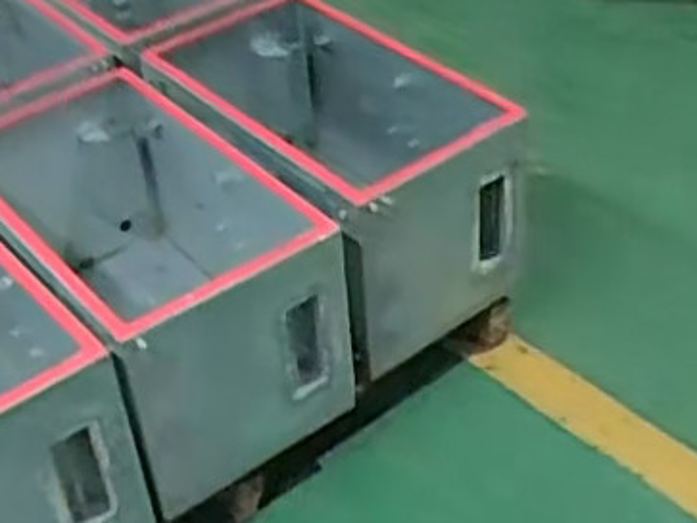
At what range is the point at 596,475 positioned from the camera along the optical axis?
1497 mm

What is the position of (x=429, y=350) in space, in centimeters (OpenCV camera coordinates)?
(11.2, 12.4, 157.7)

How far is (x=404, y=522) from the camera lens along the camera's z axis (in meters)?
1.443

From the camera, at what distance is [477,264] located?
1.545 meters

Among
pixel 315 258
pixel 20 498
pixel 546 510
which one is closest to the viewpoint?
pixel 20 498

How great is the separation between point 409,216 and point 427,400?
0.906 feet

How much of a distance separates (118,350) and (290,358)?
0.794ft

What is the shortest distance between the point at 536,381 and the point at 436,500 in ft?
0.917

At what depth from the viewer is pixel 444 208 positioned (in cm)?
145.6

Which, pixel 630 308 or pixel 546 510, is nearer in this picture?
pixel 546 510

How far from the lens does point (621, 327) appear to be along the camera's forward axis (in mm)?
1695

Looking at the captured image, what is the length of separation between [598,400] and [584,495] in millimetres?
201

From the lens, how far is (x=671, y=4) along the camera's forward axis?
92.23 inches

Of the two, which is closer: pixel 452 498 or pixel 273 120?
pixel 452 498

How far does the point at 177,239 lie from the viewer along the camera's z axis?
65.45 inches

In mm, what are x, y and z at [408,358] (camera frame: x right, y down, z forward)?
(80, 130, 1525)

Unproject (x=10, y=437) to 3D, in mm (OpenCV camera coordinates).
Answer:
(-331, 172, 1132)

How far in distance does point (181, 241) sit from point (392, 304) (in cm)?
35.9

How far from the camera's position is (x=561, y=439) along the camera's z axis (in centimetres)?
154.3

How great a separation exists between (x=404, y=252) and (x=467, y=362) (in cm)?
26.4

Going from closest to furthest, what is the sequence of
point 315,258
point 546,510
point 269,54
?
point 315,258 < point 546,510 < point 269,54

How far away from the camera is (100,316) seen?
1218mm
